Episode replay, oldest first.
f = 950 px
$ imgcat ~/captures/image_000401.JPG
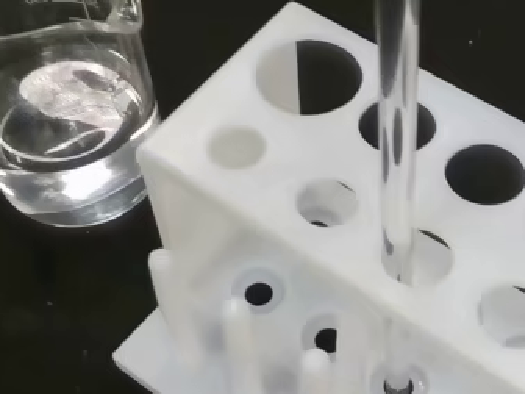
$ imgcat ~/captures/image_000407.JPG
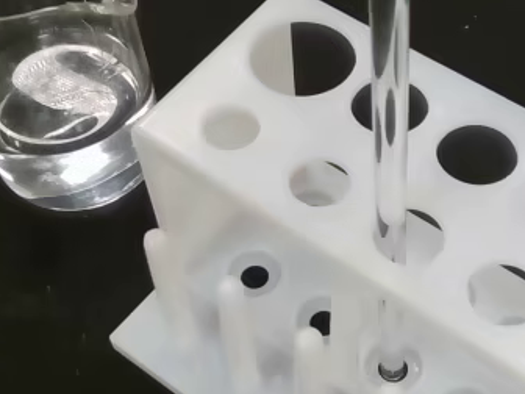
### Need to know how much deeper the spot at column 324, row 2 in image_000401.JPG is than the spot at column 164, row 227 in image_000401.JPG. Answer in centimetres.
Looks like 11.9cm.

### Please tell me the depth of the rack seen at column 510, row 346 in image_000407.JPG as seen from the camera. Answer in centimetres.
Maybe 22.1cm.

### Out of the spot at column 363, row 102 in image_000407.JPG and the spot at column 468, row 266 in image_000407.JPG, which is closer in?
That would be the spot at column 468, row 266 in image_000407.JPG.

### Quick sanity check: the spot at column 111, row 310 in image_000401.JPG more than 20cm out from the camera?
yes

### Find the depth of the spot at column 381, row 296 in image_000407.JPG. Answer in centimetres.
Roughly 23.6cm from the viewpoint.

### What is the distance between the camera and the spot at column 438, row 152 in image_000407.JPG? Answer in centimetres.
Around 26.5cm.

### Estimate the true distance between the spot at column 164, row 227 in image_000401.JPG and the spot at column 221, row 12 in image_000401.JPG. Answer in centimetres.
They're about 14.8cm apart.

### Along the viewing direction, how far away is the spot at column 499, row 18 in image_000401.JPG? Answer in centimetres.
Looks like 40.2cm.

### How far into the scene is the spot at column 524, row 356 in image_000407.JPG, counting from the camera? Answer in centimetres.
21.9cm, roughly.

